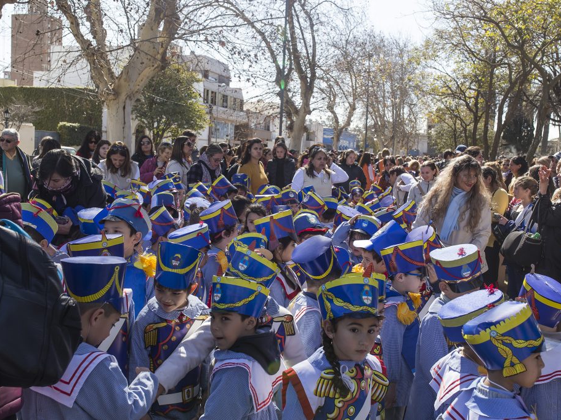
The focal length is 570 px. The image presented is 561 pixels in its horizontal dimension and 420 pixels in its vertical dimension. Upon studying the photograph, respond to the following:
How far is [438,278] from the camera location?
3.60 meters

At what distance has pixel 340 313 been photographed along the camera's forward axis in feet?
9.01

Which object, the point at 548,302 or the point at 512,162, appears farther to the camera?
the point at 512,162

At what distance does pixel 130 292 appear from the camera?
122 inches

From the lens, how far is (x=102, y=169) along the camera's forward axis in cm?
755

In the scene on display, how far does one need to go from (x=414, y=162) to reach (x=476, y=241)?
8535 millimetres

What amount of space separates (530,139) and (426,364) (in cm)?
4600

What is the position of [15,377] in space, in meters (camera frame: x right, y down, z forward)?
(-0.78, 0.49, 1.69)

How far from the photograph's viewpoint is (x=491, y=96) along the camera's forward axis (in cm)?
2438

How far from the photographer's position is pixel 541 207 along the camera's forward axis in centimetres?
627

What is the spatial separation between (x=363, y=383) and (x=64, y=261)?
1484 mm

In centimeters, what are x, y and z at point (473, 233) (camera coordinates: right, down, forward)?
(185, 23, 549)

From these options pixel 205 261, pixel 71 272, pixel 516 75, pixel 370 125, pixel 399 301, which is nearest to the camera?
pixel 71 272

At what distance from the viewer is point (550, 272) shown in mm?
6256

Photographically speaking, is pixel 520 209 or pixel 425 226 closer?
pixel 425 226

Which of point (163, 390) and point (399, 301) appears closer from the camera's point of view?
point (163, 390)

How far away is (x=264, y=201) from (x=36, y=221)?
331cm

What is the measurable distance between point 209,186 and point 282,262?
11.7ft

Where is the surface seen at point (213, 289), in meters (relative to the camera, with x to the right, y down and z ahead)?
(-0.33, 0.39, 2.80)

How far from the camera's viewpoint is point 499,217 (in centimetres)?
734

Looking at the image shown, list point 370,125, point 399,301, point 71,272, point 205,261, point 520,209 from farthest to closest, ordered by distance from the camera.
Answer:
point 370,125, point 520,209, point 205,261, point 399,301, point 71,272

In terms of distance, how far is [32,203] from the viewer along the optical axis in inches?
179

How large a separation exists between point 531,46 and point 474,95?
40.3ft
